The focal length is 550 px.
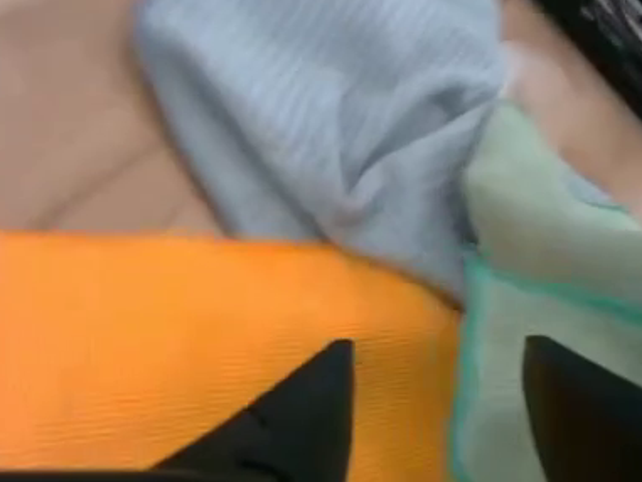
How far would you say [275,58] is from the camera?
0.257 meters

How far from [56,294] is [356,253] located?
111 millimetres

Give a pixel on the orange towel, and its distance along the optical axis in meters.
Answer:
(98, 331), 0.161 meters

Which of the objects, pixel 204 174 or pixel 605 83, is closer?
pixel 204 174

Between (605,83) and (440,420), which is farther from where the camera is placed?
(605,83)

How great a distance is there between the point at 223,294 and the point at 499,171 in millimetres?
132

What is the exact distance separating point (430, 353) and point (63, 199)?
0.145 metres

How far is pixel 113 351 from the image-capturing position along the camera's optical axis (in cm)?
15.9

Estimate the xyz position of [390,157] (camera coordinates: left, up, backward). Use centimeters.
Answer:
(-3.2, 3.8, -24.8)

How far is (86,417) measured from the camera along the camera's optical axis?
5.79 inches

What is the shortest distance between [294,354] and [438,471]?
0.070 metres

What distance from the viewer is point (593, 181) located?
0.377m

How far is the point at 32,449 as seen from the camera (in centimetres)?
13.8

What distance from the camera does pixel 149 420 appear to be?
15.5 centimetres

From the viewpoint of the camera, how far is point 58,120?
201 mm

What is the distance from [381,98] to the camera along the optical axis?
26.2cm

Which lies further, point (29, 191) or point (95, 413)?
point (29, 191)

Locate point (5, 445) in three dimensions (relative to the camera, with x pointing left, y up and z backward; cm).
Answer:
(7.4, -4.9, -13.5)
